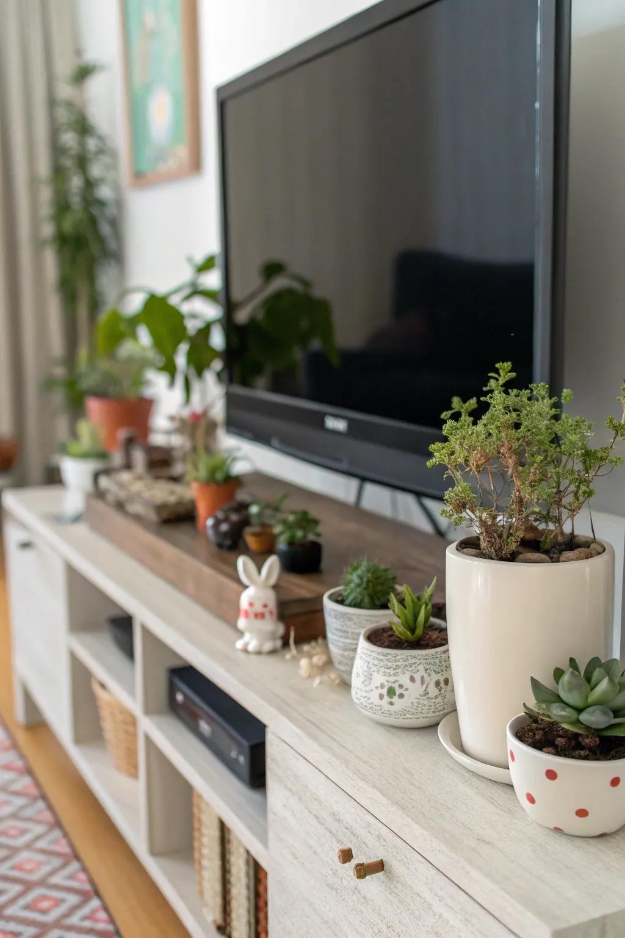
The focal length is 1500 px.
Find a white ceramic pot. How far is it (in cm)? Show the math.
Pixel: (518, 634)
Edges: (460, 733), (606, 544)
Span in pixels = √((606 - 460)² + (733 - 544)²) = 239 px
Actual span ≈ 23.9 cm
Depth = focal length · actual span / span in pixels = 1500 · 23.9 / 239 = 150.0 cm
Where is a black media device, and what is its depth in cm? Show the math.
Pixel: (220, 724)
Edges: (171, 668), (264, 782)
Span in pixels = √((264 - 171)² + (782 - 668)²) = 147 px
Actual span ≈ 19.7 cm
Depth = focal length · actual span / span in pixels = 1500 · 19.7 / 147 = 201.0 cm
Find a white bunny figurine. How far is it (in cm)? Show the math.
Pixel: (259, 606)
Edges: (250, 557), (260, 652)
Span in pixels = √((260 - 250)² + (652 - 557)²) = 96 px
Actual span ≈ 11.8 cm
Depth = focal length · actual span / span in pixels = 1500 · 11.8 / 96 = 184.4 cm
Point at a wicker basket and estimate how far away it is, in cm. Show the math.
Pixel: (117, 730)
Edges: (94, 677), (134, 778)
Span in pixels = √((134 - 94)² + (778 - 677)²) = 109 px
Actual span ≈ 17.3 cm
Depth = focal length · actual span / span in pixels = 1500 · 17.3 / 109 = 238.1 cm
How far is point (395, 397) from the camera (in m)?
2.051
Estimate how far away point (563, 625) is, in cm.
148.6
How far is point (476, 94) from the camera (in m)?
1.822
